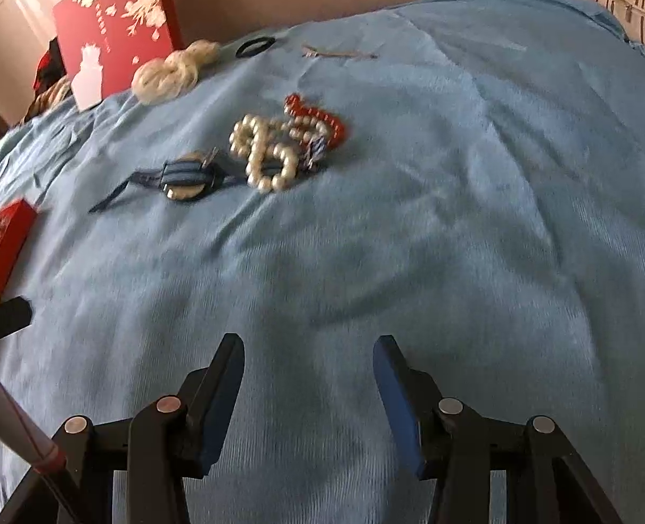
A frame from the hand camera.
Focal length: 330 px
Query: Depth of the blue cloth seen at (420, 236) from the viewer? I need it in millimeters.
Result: 160 mm.
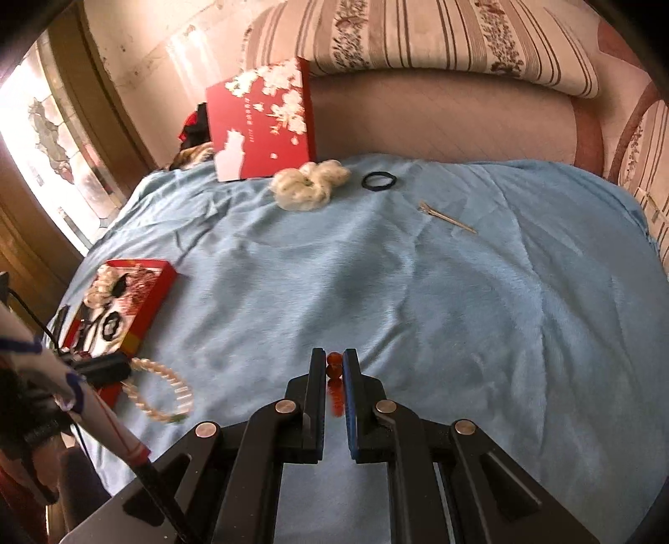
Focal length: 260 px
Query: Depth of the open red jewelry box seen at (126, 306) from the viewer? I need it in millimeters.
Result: 285 mm.
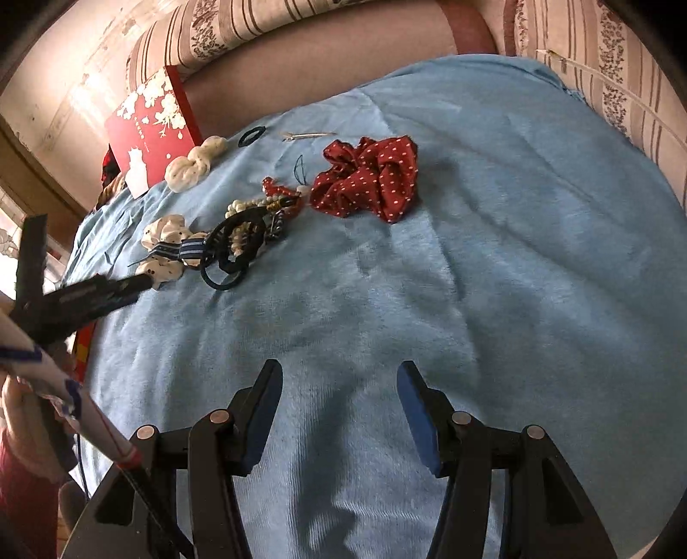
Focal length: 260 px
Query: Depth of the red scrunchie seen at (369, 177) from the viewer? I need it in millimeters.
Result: 178 mm.
